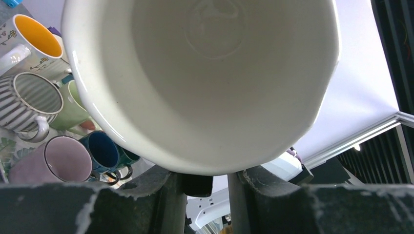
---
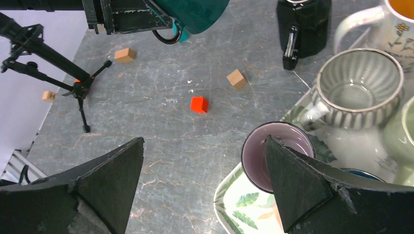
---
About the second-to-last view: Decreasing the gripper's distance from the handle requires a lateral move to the left.
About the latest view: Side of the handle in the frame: right.
